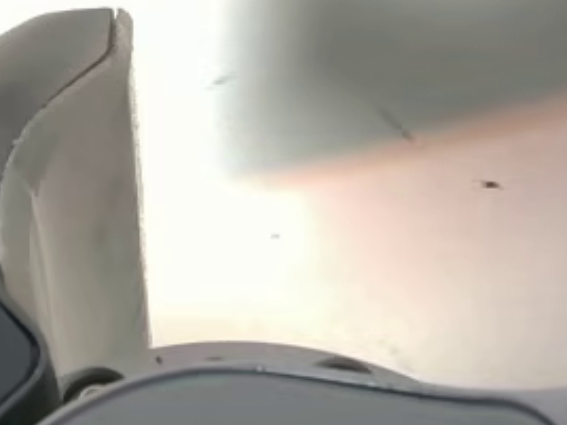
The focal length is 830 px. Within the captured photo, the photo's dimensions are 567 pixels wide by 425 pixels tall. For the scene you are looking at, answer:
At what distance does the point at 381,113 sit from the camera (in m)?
0.23

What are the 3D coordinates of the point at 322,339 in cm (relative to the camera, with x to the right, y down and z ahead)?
(1.1, 4.0, 28.1)

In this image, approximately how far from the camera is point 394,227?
9.93 inches

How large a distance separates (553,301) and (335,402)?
215 millimetres

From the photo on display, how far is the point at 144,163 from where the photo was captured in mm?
246

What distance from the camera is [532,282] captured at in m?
0.26

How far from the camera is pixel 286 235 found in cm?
25.7

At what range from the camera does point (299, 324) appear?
279 millimetres

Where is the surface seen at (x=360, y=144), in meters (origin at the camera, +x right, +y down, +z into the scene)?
(0.021, -0.019, 0.236)

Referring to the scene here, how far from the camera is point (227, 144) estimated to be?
239mm

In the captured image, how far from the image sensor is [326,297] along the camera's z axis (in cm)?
27.1

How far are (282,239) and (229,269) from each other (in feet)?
0.07

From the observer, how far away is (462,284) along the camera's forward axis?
0.862 ft

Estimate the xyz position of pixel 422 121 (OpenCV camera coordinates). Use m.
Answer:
(0.036, -0.025, 0.231)

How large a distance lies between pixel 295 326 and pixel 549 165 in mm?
93
